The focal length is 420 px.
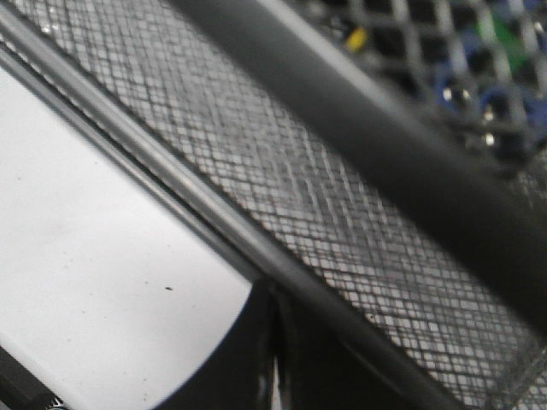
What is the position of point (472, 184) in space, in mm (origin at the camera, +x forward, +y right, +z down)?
(93, 44, -2)

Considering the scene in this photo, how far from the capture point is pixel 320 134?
0.10 meters

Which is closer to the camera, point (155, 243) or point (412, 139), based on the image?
point (412, 139)

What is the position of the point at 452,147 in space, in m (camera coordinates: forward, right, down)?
(0.094, 0.040, -0.011)

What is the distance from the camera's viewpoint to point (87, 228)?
0.18 metres

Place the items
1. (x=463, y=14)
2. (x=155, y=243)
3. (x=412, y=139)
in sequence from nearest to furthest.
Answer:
(x=412, y=139)
(x=463, y=14)
(x=155, y=243)

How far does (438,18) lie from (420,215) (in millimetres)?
90

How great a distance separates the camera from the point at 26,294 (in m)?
0.17

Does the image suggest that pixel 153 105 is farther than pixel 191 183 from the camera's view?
Yes

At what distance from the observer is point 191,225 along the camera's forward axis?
0.18 metres

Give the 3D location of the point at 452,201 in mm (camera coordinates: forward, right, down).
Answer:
(94, 41, 1)

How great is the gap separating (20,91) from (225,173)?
0.10 meters

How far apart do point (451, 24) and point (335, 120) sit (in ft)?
0.29

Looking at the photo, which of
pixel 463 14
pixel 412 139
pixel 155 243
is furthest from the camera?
pixel 155 243

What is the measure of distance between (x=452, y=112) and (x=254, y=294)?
10.1cm

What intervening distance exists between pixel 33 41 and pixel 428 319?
0.18 meters

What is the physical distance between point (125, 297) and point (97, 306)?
1.1cm

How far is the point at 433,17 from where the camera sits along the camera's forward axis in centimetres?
15.3

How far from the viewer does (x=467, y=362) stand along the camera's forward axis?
0.17 metres

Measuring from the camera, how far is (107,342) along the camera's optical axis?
0.578 feet

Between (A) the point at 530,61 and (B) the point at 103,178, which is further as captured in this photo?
(B) the point at 103,178

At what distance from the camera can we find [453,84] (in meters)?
0.15

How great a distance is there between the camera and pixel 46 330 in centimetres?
17.4
